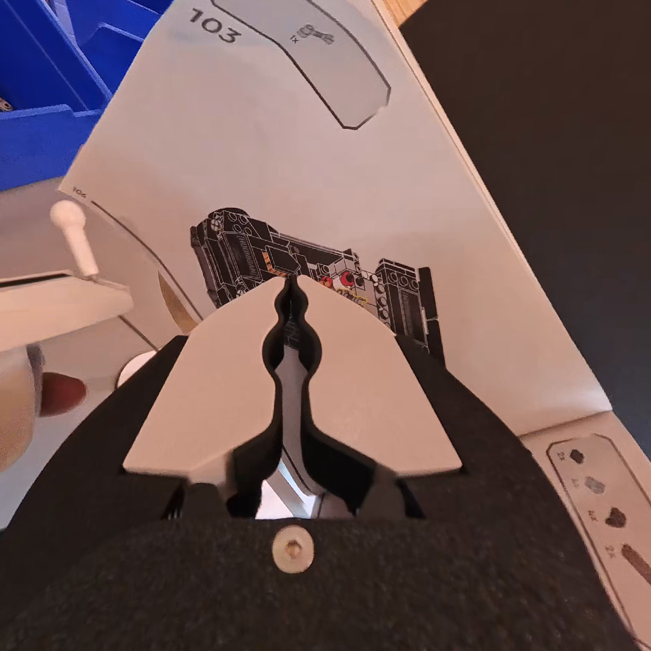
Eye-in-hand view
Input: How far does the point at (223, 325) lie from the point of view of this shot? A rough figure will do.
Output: 0.10 meters.
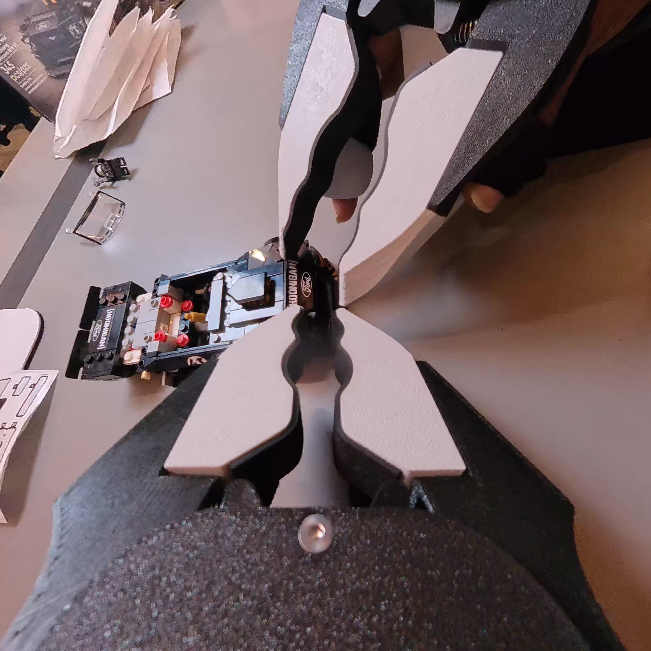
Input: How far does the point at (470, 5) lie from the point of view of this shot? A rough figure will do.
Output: 0.09 meters.
